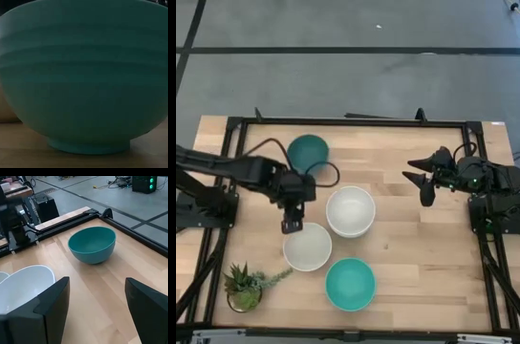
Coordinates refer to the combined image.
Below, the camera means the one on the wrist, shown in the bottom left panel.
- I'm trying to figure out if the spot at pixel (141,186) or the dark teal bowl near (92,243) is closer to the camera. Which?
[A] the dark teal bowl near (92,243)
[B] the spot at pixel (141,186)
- [A]
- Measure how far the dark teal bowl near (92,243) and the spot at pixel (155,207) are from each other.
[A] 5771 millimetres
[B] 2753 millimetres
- [B]
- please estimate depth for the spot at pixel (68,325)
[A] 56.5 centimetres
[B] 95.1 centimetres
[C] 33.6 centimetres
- [C]
